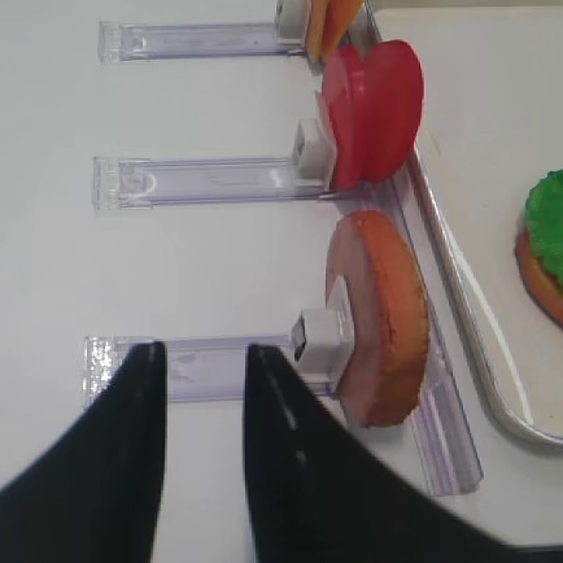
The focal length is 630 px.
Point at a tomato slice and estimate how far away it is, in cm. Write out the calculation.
Pixel: (395, 92)
Endpoints: (392, 174), (394, 41)
Apparent size = √((394 − 392)² + (174 − 41)²) = 133 px
True size ≈ 7.6 cm
Distance = focal length × true size / apparent size = 630 × 7.6 / 133 = 36.0 cm
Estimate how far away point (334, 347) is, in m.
0.294
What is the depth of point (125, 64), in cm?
46.8
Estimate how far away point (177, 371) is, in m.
0.331
